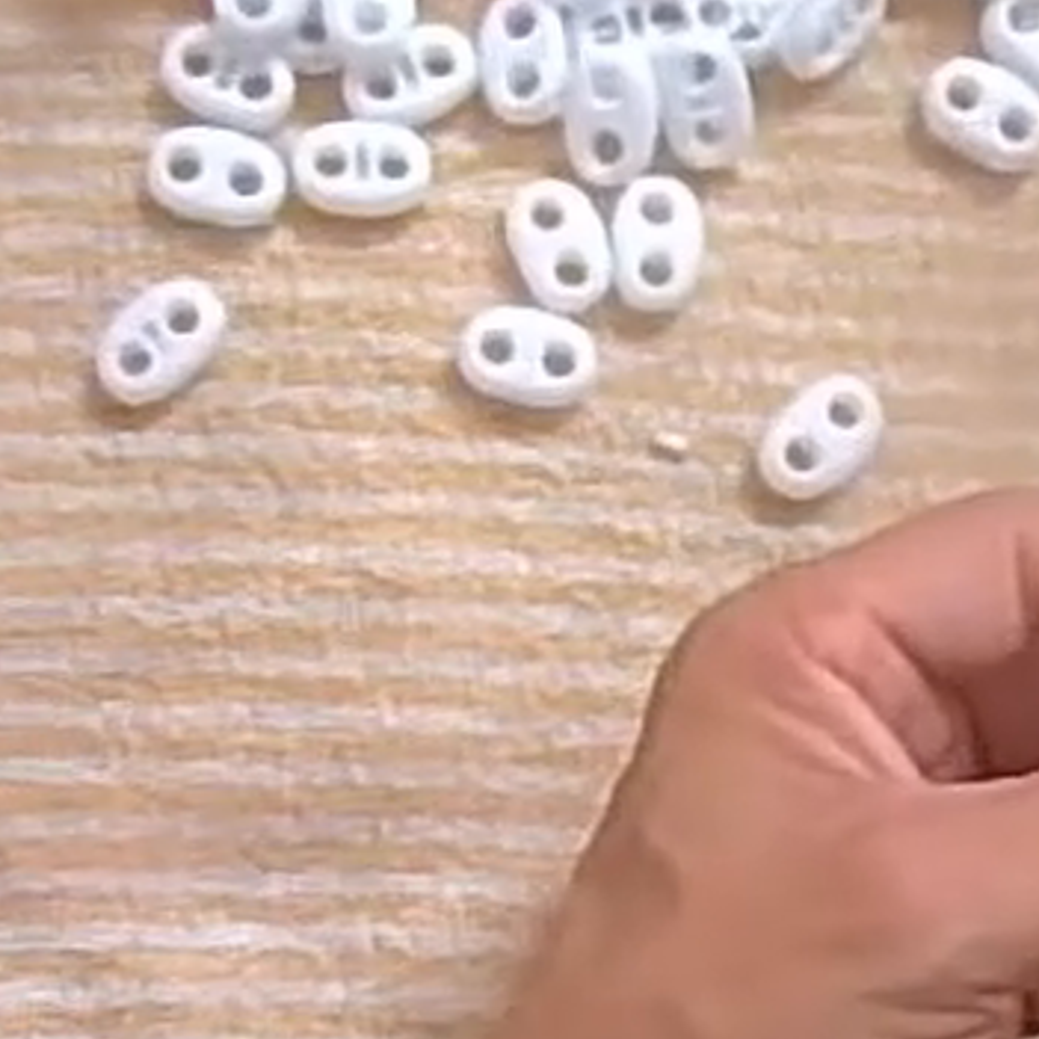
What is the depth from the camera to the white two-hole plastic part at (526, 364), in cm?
37.1
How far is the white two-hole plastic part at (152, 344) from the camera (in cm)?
36.8
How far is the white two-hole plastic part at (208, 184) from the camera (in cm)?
37.4
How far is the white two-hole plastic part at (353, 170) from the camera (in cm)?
37.2
